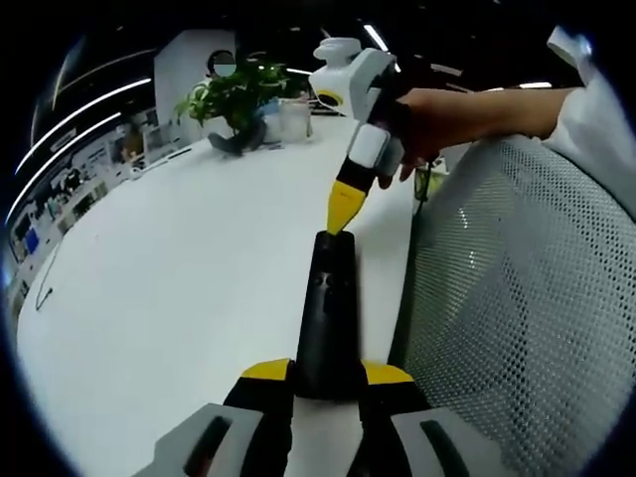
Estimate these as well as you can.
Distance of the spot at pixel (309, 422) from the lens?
3.6 in
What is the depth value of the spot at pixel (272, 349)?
5.1 in
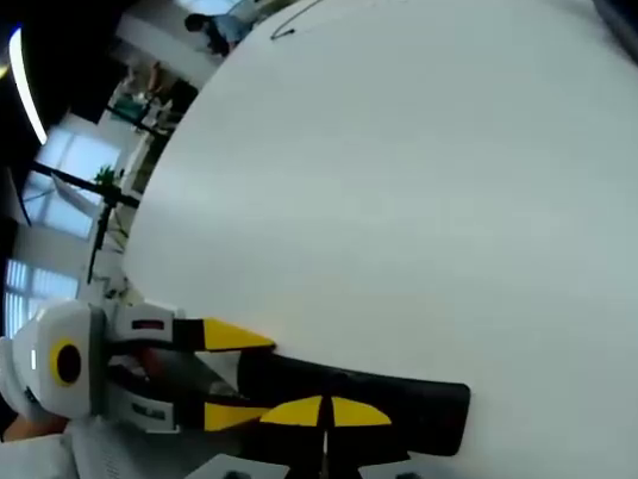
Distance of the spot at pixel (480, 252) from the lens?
4.5 in
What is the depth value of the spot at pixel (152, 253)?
15.5 in
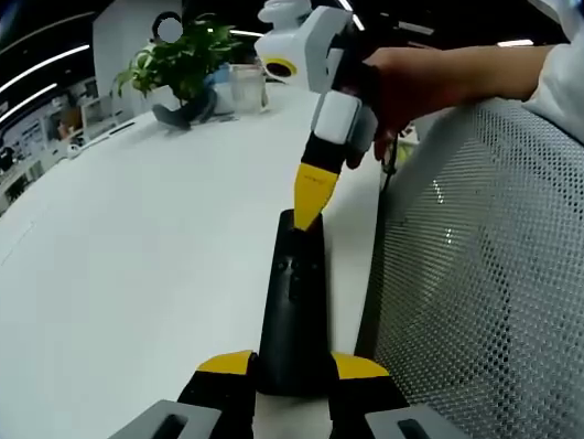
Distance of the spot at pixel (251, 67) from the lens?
19.6 in
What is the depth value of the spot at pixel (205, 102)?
20.9 in
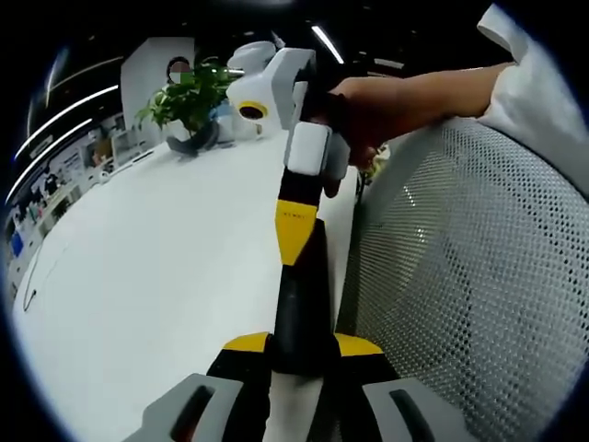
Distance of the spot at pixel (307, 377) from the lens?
4.0 in
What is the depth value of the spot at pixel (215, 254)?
7.3 in
